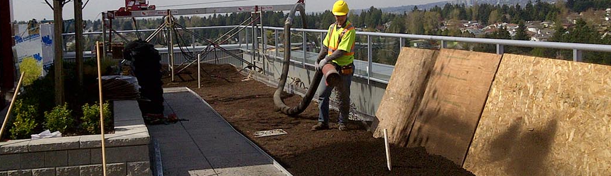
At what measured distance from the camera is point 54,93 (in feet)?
28.0

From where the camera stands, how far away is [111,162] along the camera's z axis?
631 cm

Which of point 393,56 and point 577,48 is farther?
point 393,56

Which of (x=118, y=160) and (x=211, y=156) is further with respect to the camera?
(x=211, y=156)

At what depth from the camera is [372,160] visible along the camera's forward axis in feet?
24.6

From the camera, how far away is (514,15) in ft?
48.1

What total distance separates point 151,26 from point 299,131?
1817 cm

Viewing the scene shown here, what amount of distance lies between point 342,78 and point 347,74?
100 mm

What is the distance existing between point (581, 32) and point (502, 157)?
203 inches

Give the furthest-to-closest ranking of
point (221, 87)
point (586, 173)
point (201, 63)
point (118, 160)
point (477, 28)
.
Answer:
point (201, 63), point (221, 87), point (477, 28), point (118, 160), point (586, 173)

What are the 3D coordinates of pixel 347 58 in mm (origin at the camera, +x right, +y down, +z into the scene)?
(568, -406, 9644)

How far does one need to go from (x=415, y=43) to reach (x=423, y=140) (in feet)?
6.32

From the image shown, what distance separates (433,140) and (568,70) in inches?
81.5

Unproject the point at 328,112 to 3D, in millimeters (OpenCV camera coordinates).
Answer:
(338, 362, 10290)

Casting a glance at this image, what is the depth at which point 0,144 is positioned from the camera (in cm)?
614

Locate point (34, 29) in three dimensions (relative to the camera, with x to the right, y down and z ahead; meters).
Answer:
(-6.84, -1.48, 17.42)

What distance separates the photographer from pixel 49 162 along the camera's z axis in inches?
245

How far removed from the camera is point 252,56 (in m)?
20.1

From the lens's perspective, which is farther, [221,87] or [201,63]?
[201,63]

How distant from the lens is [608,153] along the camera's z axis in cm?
512

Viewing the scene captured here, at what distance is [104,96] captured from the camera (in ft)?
30.1

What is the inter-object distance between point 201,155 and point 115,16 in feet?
41.2

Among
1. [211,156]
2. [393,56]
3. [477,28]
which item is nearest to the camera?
[211,156]
